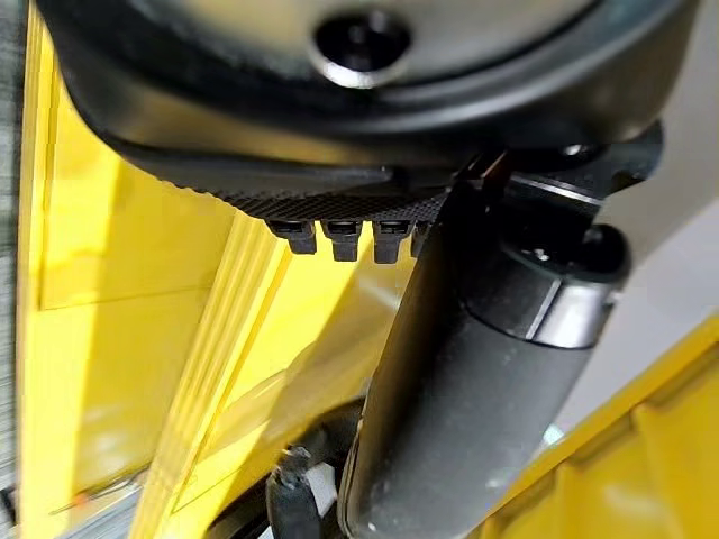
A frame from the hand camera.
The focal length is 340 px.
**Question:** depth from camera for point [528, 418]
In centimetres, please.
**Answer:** 6.0

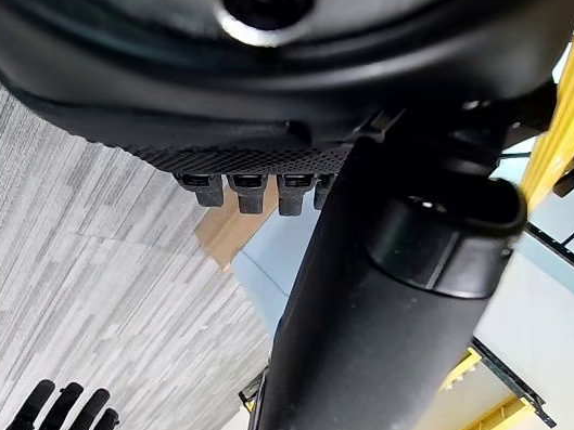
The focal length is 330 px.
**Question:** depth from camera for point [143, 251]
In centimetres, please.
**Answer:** 96.1

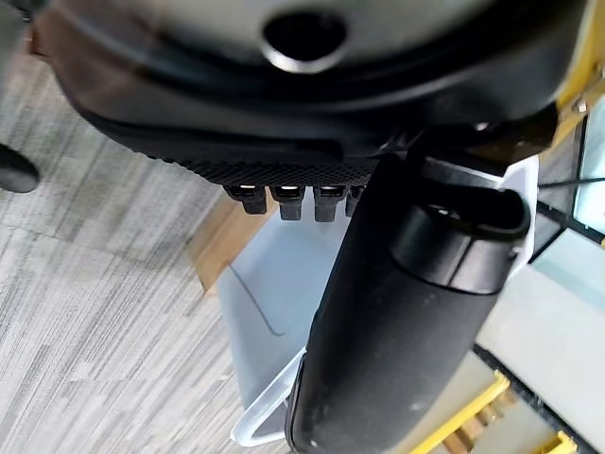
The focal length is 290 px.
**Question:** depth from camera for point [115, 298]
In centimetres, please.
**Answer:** 67.2

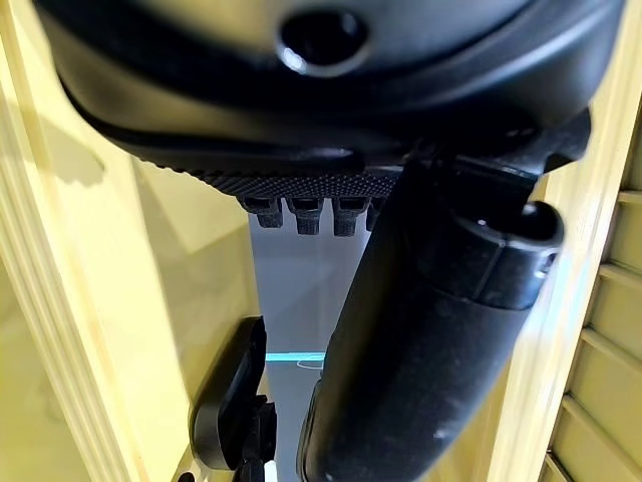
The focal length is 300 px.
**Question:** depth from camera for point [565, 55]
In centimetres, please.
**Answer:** 4.4

